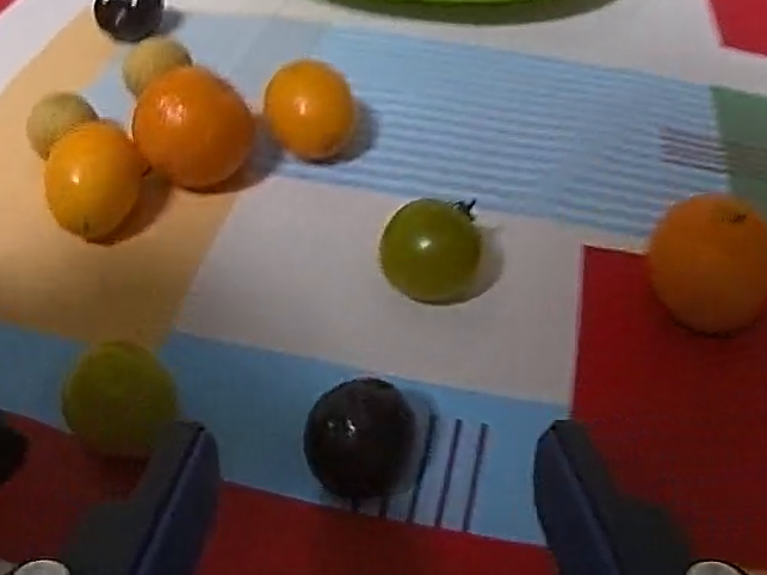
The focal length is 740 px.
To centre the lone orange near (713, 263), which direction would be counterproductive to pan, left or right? Left.
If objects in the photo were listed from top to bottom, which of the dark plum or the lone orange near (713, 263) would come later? The dark plum.
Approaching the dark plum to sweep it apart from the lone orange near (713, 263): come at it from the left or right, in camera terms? Right.
